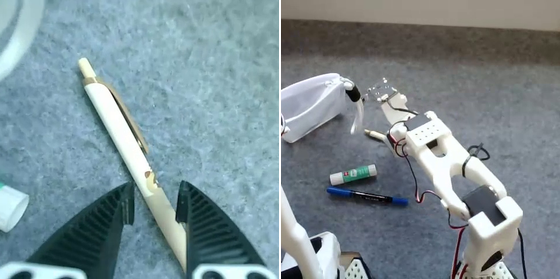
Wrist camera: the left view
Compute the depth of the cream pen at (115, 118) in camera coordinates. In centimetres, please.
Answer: 13.4 centimetres, roughly.
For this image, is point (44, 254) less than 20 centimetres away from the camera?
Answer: yes
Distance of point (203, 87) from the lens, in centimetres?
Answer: About 14.3 centimetres.
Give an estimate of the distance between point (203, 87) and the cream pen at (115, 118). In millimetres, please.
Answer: Looks like 51 millimetres.
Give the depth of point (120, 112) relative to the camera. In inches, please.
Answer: About 5.4 inches from the camera.
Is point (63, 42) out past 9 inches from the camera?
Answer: no
